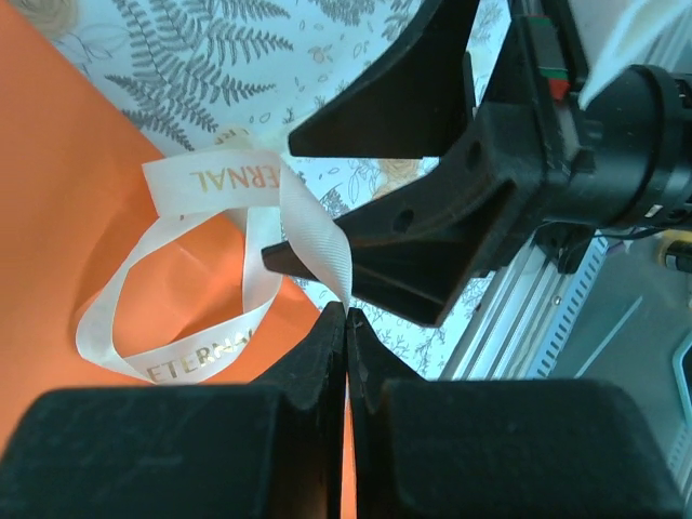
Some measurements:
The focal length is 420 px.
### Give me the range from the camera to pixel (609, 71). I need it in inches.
about 4.2 in

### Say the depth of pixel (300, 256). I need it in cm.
about 15.4 cm

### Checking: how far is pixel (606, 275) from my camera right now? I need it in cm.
about 48.0 cm

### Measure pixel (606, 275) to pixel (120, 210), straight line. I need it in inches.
about 19.5 in

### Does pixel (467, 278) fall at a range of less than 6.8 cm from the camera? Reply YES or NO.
NO

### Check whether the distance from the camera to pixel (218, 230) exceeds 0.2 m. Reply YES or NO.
YES

